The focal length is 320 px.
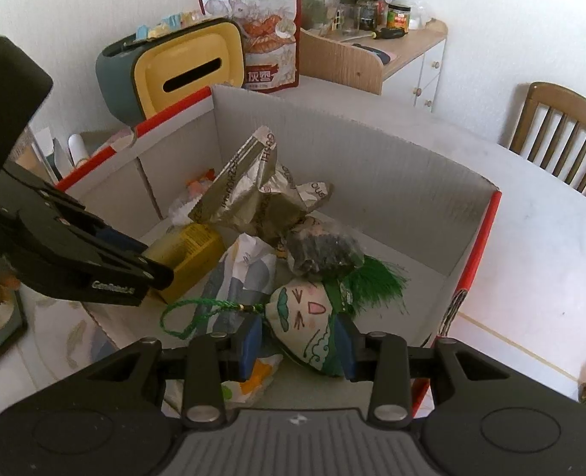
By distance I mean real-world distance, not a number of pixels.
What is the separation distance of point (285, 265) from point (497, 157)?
0.36 metres

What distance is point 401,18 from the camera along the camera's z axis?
669mm

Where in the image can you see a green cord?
(198, 307)

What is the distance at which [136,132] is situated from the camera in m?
0.24

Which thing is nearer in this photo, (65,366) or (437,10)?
(65,366)

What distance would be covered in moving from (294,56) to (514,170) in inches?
14.85

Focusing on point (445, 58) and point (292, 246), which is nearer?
point (292, 246)

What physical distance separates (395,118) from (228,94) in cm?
26.9

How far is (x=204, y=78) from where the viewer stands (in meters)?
0.40

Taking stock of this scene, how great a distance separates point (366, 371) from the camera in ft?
0.30

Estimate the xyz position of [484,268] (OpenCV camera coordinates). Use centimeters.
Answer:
(18.4, 2.9, 26.7)

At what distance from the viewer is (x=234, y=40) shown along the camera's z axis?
1.285ft

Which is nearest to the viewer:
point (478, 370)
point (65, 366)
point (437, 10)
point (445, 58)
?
point (478, 370)

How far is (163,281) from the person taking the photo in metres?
0.20

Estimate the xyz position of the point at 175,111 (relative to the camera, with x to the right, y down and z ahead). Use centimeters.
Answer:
(-10.9, -11.7, 26.5)

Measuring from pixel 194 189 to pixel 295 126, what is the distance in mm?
128

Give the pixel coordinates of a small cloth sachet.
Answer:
(304, 322)

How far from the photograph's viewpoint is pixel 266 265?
20.8 centimetres

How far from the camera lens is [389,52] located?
57.1 cm
